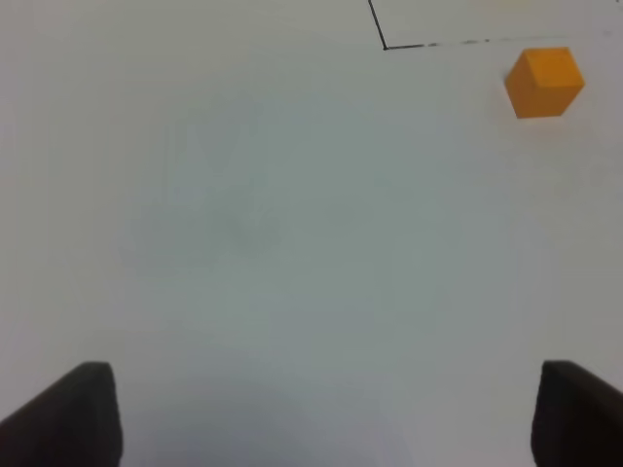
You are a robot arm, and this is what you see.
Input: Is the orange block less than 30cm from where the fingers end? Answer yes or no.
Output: no
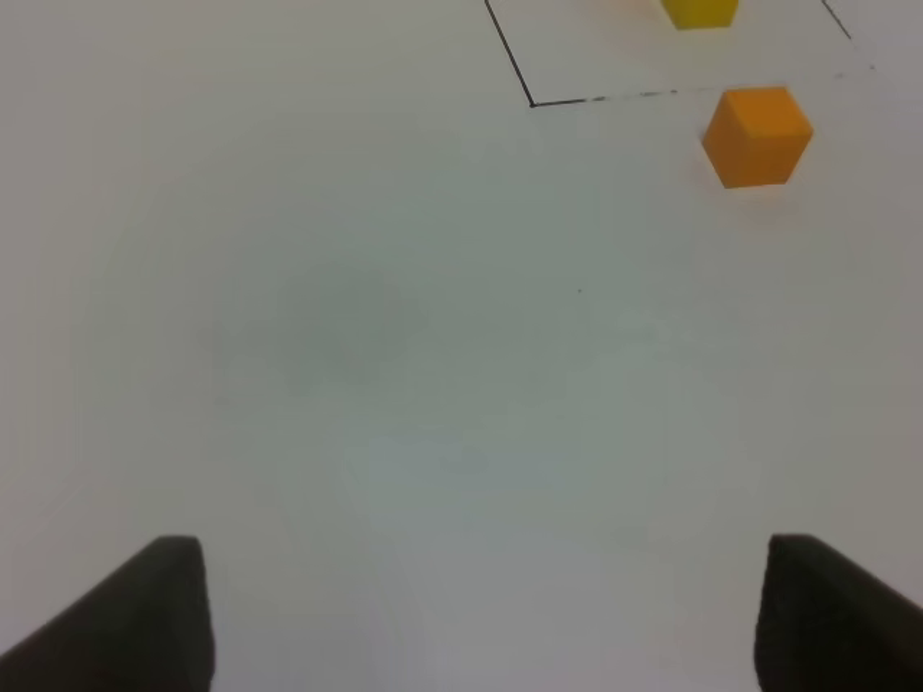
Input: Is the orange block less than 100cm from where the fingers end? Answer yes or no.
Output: yes
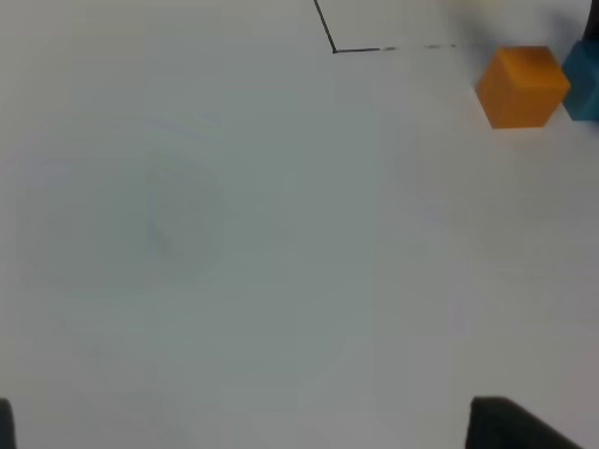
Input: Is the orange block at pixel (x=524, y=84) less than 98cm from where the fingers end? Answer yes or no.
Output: yes
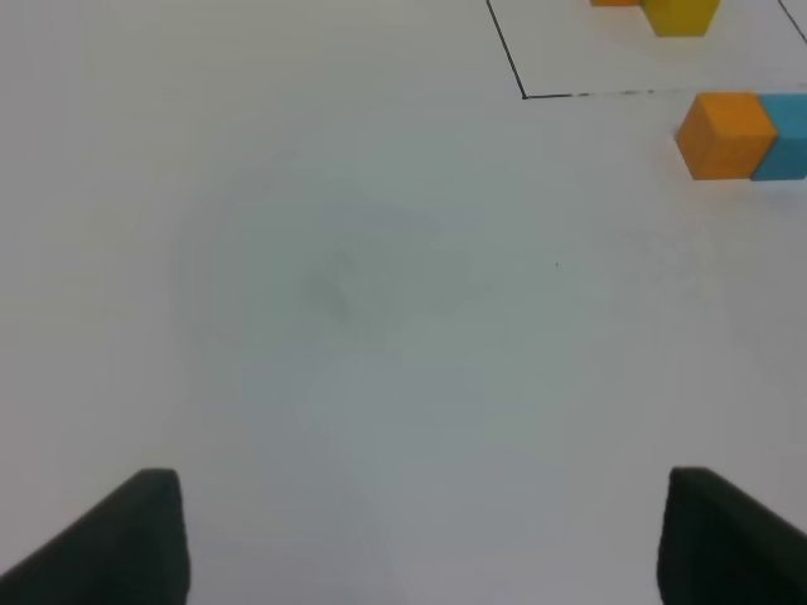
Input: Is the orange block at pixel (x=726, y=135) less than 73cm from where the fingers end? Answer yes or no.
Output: yes
